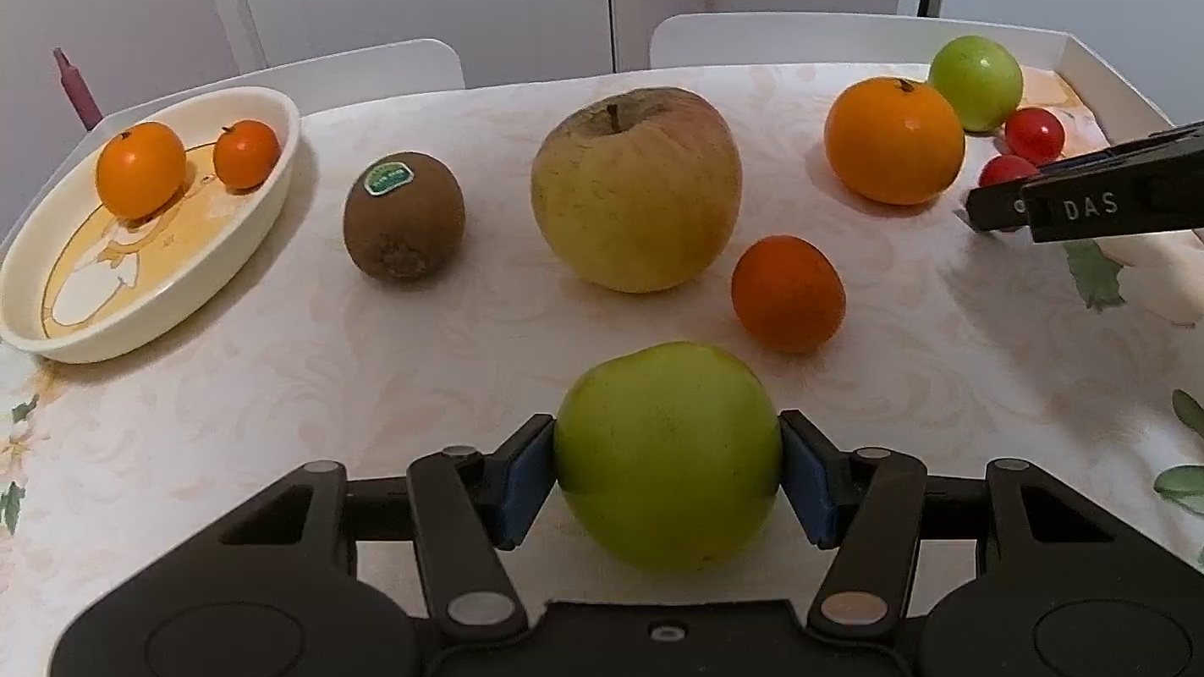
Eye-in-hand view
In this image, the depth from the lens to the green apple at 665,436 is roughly 120 mm.
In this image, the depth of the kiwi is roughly 213 mm.
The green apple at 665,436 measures 48 mm across.
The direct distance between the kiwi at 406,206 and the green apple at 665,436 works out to 144 mm.
